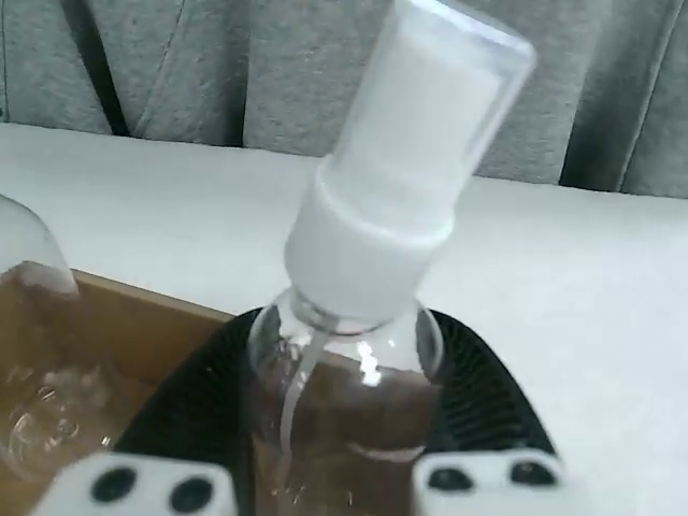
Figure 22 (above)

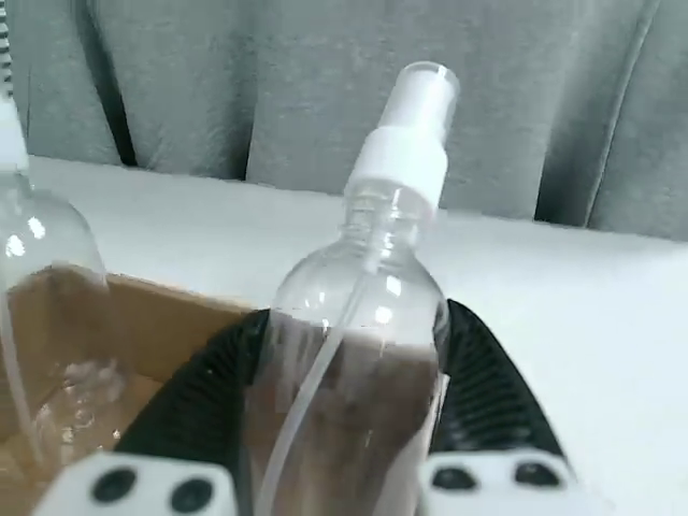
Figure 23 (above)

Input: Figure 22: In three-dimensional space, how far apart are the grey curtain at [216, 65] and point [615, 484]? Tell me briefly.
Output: 33.7 cm
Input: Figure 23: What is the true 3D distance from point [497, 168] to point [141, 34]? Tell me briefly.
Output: I'd say 29.1 cm.
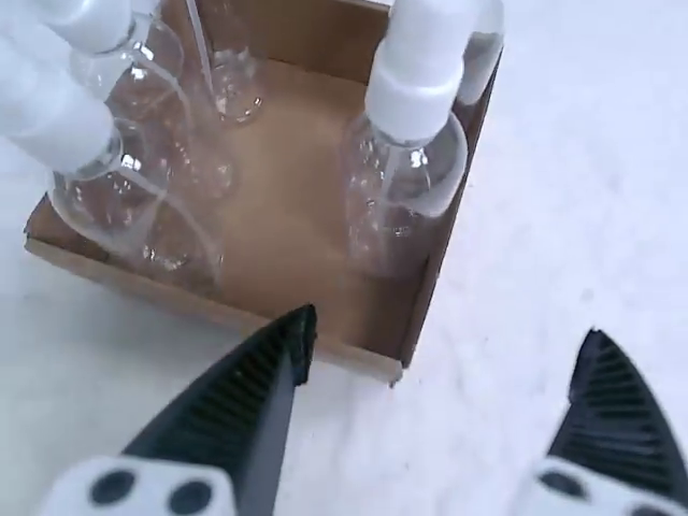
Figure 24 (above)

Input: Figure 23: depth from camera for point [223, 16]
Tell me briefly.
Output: Its depth is about 35.3 cm.
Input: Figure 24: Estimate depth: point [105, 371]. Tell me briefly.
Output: The depth is 24.1 cm.
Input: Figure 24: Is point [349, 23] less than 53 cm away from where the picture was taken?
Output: yes
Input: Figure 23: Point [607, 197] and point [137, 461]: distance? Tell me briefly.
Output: 40.8 cm
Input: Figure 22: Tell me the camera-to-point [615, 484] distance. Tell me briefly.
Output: Point [615, 484] sits about 19.3 cm away.
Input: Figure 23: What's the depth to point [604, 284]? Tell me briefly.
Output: Somewhere near 35.2 cm.
